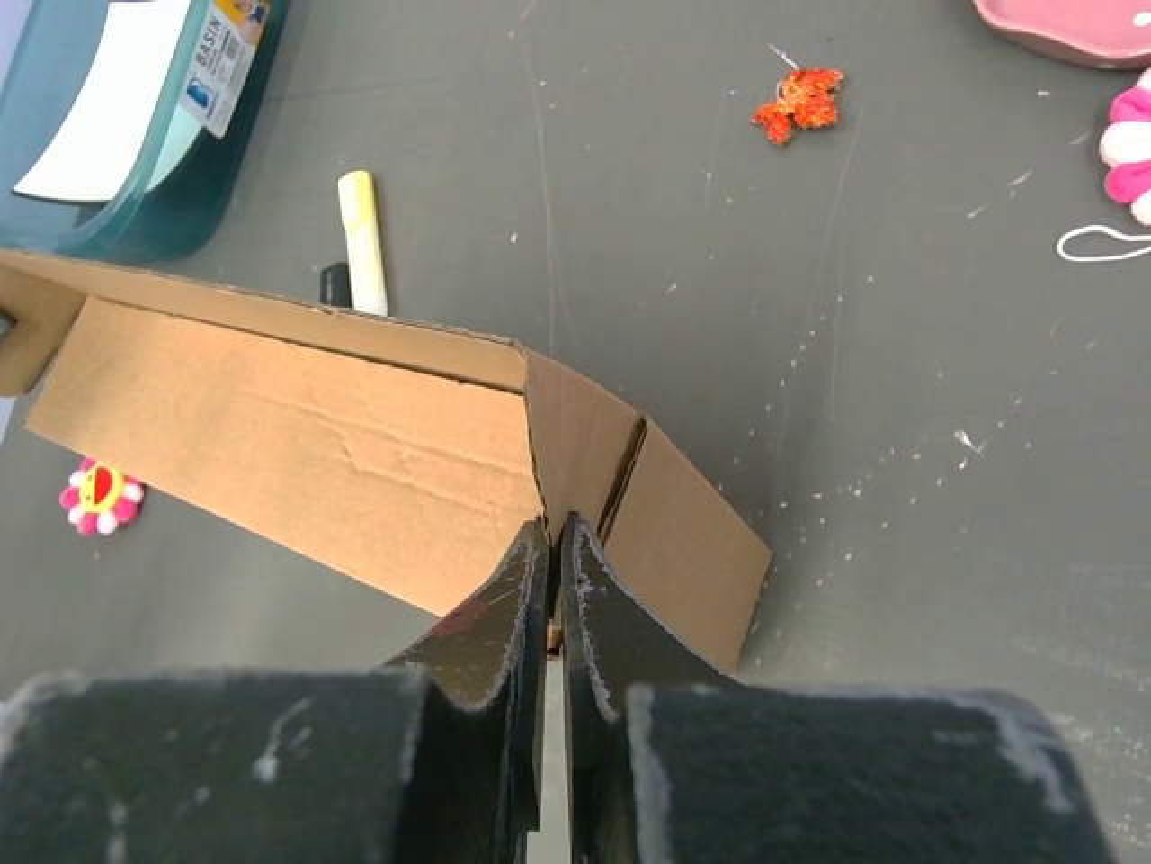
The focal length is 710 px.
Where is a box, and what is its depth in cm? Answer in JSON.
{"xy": [385, 449], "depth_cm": 20.4}
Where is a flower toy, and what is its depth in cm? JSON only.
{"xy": [101, 499], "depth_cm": 52.8}
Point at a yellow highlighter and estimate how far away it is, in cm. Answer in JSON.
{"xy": [356, 193], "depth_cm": 47.9}
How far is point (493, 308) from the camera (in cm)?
42.7
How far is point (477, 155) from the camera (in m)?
0.460
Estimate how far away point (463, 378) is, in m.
0.201
